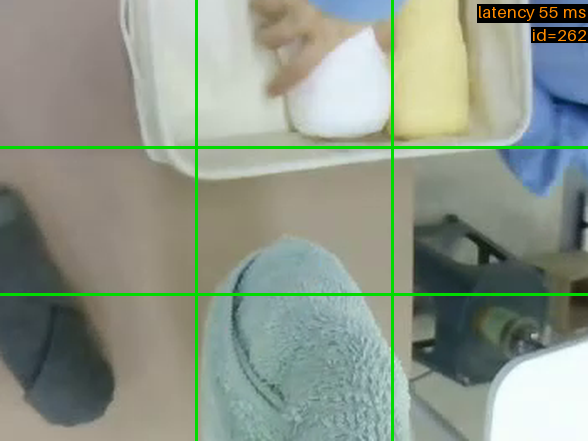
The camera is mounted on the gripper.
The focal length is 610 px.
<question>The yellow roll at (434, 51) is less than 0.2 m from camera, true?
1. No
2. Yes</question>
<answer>1. No</answer>
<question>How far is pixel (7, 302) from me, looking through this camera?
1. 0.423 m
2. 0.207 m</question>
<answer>1. 0.423 m</answer>
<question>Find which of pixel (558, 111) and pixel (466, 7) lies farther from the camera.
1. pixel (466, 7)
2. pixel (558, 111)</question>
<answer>2. pixel (558, 111)</answer>
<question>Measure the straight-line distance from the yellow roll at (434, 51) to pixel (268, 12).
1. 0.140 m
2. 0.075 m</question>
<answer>1. 0.140 m</answer>
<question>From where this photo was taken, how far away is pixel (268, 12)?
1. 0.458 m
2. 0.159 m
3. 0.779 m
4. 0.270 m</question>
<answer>1. 0.458 m</answer>
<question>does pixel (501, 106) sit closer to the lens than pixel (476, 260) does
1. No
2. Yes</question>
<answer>2. Yes</answer>
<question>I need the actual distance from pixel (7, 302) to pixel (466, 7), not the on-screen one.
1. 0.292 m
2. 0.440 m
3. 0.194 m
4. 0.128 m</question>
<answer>2. 0.440 m</answer>
